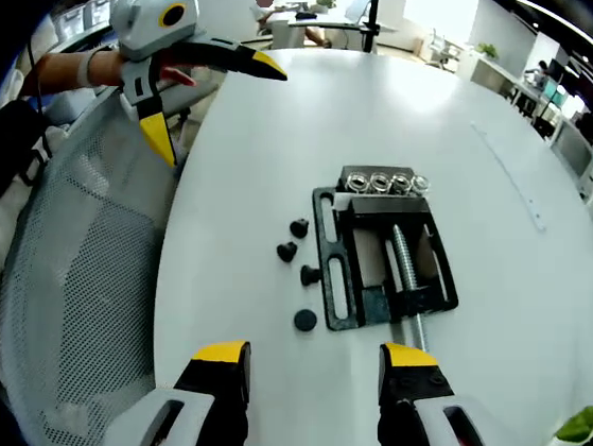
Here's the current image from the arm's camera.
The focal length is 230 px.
Operator: Does pixel (466, 112) or pixel (265, 316) sit farther from the camera? Tell me briefly.
Robot: My answer is pixel (466, 112).
Operator: Does pixel (349, 364) or pixel (285, 201) sit farther from the camera? Tell me briefly.
Robot: My answer is pixel (285, 201).
Operator: Does pixel (470, 115) or pixel (124, 174) sit farther from the camera? Tell me briefly.
Robot: My answer is pixel (470, 115).
Operator: Where along the depth axis is pixel (272, 349), counting from the camera? Tell me briefly.
Robot: Roughly 6.7 inches from the viewpoint.
Operator: How far apart, point to point, are pixel (124, 174) and pixel (466, 112)? Tell me briefly.
Robot: approx 28.0 inches
